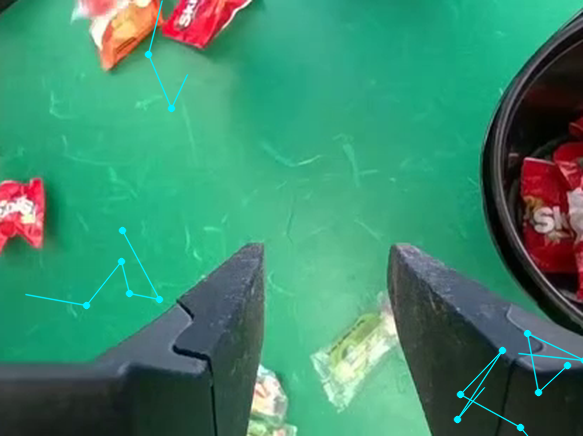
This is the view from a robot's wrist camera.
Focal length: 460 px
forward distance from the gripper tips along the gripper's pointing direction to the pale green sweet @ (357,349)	14 centimeters.
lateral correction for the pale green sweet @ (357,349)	Right: 3 centimeters.
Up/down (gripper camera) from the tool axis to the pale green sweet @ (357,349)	Down.
